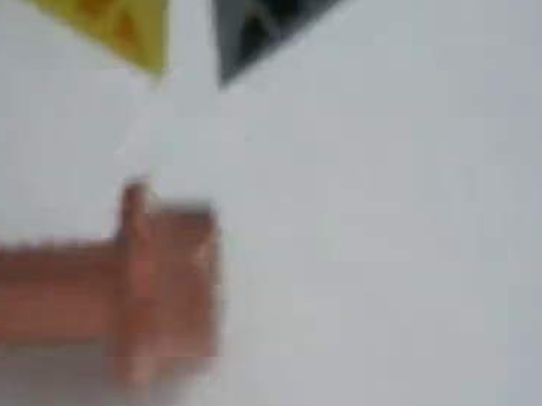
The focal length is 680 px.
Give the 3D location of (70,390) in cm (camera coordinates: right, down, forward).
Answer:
(-5.6, 5.3, 18.6)

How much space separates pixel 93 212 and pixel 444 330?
96 millimetres

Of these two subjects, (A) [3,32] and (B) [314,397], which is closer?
(A) [3,32]

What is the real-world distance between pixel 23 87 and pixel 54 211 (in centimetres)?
3.1

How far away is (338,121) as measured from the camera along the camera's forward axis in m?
0.155

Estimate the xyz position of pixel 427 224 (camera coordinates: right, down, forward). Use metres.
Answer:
(0.037, 0.005, 0.169)

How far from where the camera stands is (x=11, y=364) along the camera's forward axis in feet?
0.591

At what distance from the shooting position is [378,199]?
0.541 feet

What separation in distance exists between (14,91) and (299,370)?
10.5cm

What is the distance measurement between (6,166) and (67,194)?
0.015 m

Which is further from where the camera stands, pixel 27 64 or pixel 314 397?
pixel 314 397

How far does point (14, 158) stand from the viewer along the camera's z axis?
0.149m

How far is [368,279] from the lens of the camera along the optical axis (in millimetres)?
175

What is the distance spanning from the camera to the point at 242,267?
17.0 centimetres

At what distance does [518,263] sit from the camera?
17.6 centimetres

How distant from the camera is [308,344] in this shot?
183 mm
